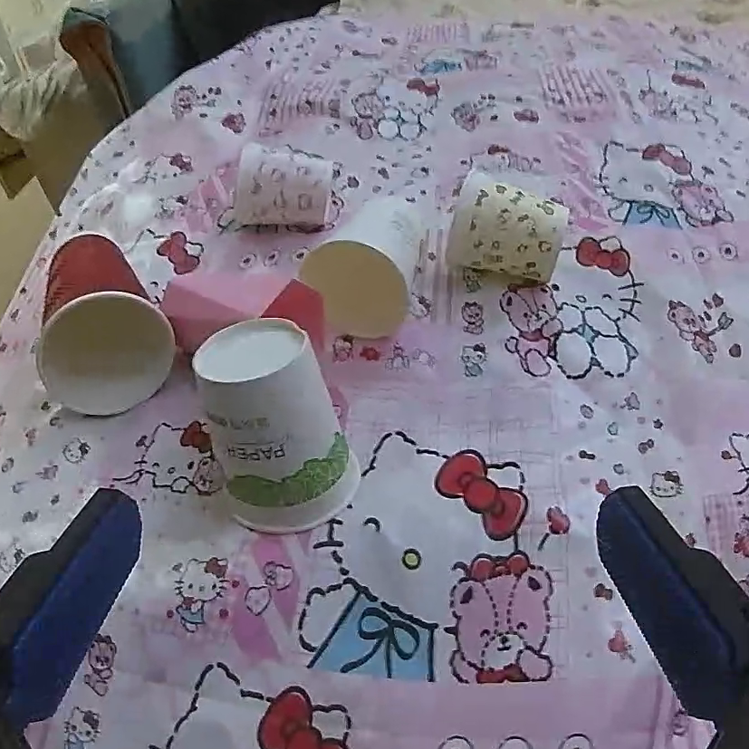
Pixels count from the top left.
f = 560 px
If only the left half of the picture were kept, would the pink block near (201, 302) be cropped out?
No.
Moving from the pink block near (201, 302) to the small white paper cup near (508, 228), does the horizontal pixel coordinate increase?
Yes.
